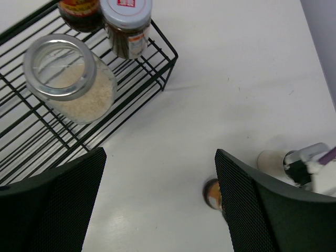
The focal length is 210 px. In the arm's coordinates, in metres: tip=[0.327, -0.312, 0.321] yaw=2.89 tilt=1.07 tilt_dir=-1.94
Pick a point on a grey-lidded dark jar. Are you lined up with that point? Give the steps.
Grey-lidded dark jar: at (127, 23)
Where the gripper would land, going straight down: (136, 159)
Gap right in the image ≈ -0.028 m
Gap up in the image ≈ 0.153 m
Image right, in the arm's axes = (cos(yaw), sin(yaw)) = (cos(2.89), sin(2.89)) = (-0.969, 0.249)
Image up, in the arm's axes = (-sin(yaw), cos(yaw)) = (-0.249, -0.969)
Move = gap right × image right + gap up × image up = -0.028 × (-0.969, 0.249) + 0.153 × (-0.249, -0.969) = (-0.011, -0.155) m
Goal = tip + move = (0.327, -0.312) + (-0.011, -0.155) = (0.316, -0.467) m
Length of the move = √((-0.011)² + (-0.155)²) = 0.155 m
Lined up (within 0.02 m)? 0.155 ≥ 0.02, so no
